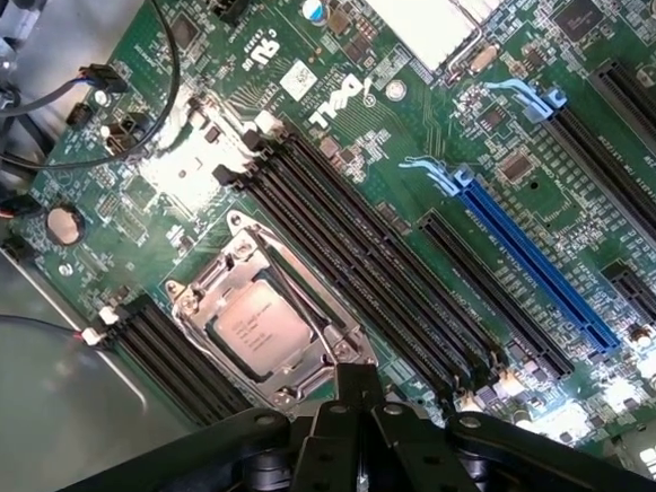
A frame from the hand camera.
From the camera, how far is the surface at (646, 142)? Use a full sentence.
=> In camera coordinates, the surface at (646, 142) has a depth of 16.4 centimeters.
Tell me how far into the scene the surface at (302, 55) sits, measured from the camera. Use a full sentence.
=> The camera depth at the surface at (302, 55) is 18.7 centimeters.
Please compare the surface at (623, 105) and the surface at (472, 317) and say which is nearer to the camera. Use a full sentence.
=> Out of the surface at (623, 105) and the surface at (472, 317), closest to the camera is the surface at (623, 105).
Which of the surface at (173, 181) and the surface at (591, 326) is at the front, depth-wise? Use a full sentence.
=> Between the surface at (591, 326) and the surface at (173, 181), the nearer to the camera turns out to be the surface at (591, 326).
What's the camera's distance to the surface at (305, 19)? Use a full sentence.
=> The distance from the camera to the surface at (305, 19) is 18.3 centimeters.
Between the surface at (302, 55) and the surface at (646, 142), what's the distance? Use a full sentence.
=> The surface at (302, 55) and the surface at (646, 142) are 13.6 centimeters apart.
